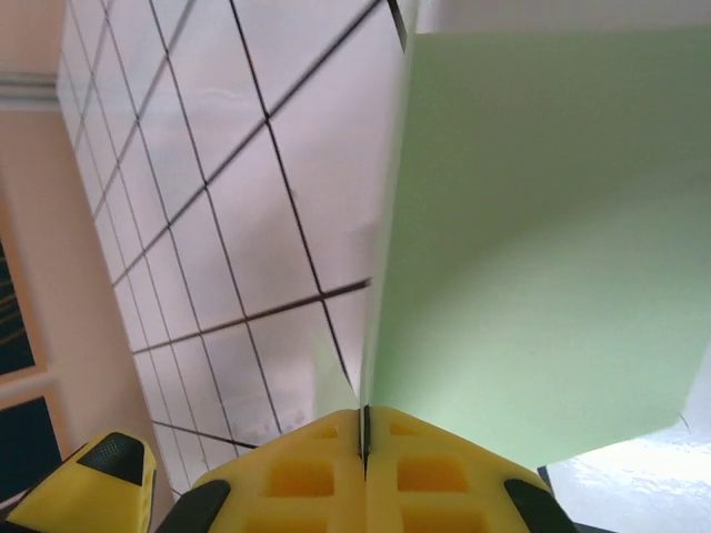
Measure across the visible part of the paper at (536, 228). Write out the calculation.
True span ≈ 13.8 cm
Edge pixels: (536, 34), (536, 465)
Span in the image = 465 - 34 = 431 px
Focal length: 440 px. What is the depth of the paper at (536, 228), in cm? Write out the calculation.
Depth = focal length × true span / span in the image = 440 × 13.8 / 431 = 14.1 cm
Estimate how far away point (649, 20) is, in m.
0.10
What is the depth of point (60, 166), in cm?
65.2
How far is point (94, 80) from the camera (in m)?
0.47
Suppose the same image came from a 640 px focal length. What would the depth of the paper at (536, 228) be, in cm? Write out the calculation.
Depth = focal length × true span / span in the image = 640 × 13.8 / 431 = 20.5 cm
